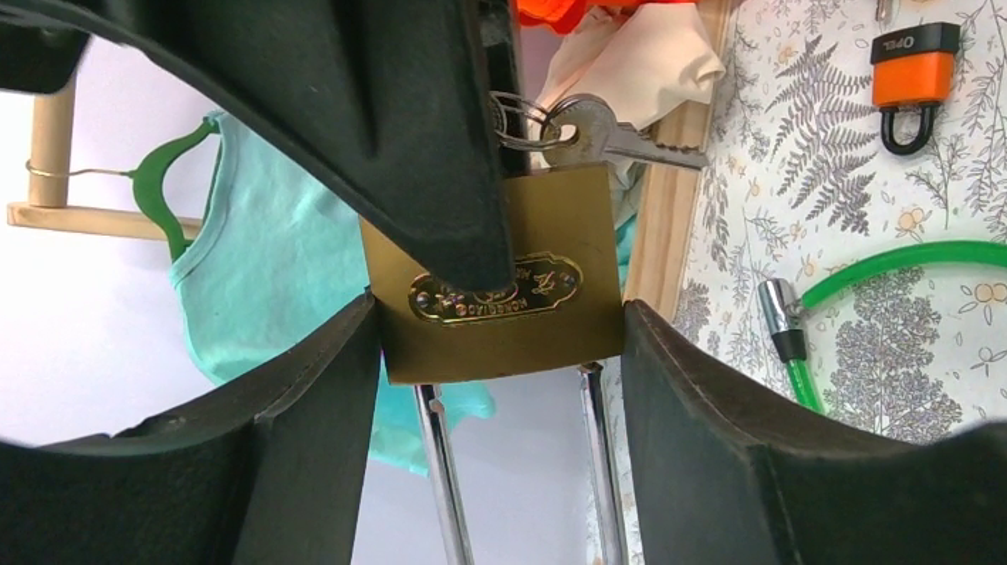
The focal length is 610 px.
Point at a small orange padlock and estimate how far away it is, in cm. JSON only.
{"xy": [913, 53], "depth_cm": 34.4}
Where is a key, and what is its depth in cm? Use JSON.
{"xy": [608, 138], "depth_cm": 13.3}
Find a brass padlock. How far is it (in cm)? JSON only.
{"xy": [462, 337], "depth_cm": 13.7}
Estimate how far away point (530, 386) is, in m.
0.74
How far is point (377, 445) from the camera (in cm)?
44.4
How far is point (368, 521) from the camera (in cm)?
65.5
